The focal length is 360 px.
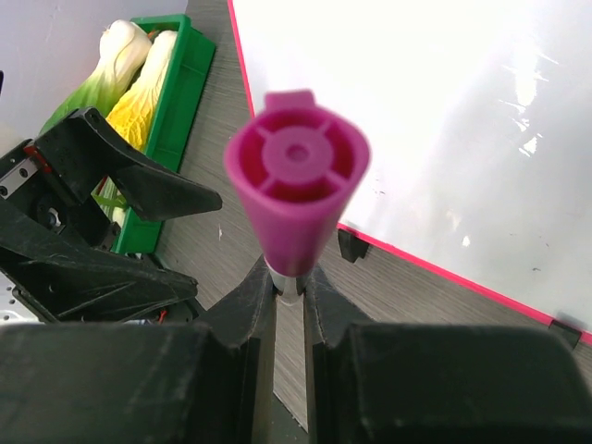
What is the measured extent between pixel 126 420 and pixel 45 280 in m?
0.22

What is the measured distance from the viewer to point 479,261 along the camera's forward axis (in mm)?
207

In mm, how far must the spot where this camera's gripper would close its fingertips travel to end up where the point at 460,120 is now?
115

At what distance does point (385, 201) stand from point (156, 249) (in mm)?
449

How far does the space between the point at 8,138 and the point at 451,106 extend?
26.2 cm

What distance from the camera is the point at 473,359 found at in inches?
1.29

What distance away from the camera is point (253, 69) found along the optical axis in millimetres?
301

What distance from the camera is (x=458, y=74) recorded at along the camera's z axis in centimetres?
17.3

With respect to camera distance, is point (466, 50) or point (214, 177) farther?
point (214, 177)

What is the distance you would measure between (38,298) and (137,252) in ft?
1.26

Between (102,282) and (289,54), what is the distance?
0.20m

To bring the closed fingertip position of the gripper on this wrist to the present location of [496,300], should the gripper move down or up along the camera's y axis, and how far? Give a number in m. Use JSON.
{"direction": "down", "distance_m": 0.028}

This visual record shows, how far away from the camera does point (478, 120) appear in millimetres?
175

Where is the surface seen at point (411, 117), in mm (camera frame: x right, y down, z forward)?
(64, -59, 204)

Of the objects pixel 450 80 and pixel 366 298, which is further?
pixel 366 298

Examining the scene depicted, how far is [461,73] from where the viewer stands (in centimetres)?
17.2

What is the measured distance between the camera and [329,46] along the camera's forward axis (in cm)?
22.7

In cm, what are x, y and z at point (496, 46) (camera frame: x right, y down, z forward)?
(8.6, -7.6, 15.5)

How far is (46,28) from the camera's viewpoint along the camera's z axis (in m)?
0.57

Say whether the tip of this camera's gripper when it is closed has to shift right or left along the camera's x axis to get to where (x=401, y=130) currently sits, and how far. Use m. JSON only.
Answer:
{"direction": "right", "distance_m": 0.064}

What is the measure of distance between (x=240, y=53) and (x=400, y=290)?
0.24m

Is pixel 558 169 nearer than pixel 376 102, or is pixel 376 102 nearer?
pixel 558 169

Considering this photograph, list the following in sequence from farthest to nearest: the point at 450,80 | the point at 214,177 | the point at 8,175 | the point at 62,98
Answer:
the point at 62,98
the point at 214,177
the point at 8,175
the point at 450,80

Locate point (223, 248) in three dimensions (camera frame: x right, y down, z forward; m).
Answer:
(-0.093, 0.034, 0.455)

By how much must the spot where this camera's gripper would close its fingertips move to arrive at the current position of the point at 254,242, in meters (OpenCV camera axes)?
(-0.046, 0.006, 0.263)

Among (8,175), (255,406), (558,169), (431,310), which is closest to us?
(255,406)

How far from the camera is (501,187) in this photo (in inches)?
7.07
